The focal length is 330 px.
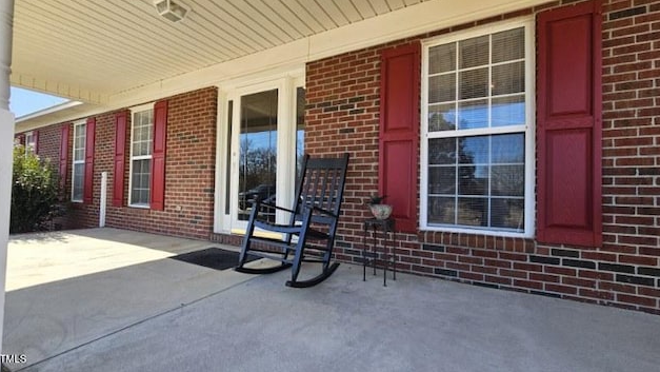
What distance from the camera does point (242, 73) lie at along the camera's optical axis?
4.09 meters

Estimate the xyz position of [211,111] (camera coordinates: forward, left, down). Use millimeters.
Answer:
(4444, 1621, -1018)

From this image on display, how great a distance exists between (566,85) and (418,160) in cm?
119

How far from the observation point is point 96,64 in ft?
14.7

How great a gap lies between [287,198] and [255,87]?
1524 mm

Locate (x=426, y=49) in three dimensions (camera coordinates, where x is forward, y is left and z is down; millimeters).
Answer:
(2930, -873, -1233)

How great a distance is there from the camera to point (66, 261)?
10.5 ft

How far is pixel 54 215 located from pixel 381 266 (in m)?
6.61

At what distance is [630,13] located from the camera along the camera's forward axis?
2188 millimetres

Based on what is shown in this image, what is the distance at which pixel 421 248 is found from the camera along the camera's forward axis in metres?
2.87

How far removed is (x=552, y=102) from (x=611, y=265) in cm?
119

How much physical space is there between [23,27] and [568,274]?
219 inches

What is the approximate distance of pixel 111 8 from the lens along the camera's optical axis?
308cm

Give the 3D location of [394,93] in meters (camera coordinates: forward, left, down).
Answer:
(3.02, -0.60, -0.86)

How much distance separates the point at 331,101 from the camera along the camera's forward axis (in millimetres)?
3405

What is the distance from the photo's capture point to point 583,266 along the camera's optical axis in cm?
228

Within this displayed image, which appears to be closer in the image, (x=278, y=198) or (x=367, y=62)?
(x=367, y=62)

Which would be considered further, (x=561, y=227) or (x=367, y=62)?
(x=367, y=62)

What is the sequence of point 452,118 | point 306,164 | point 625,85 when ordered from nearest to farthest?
1. point 625,85
2. point 452,118
3. point 306,164

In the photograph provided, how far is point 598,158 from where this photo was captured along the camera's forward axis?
223 centimetres

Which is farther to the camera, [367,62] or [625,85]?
[367,62]

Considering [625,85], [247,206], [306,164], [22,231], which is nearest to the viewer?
[625,85]

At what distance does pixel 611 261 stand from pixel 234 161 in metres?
3.91
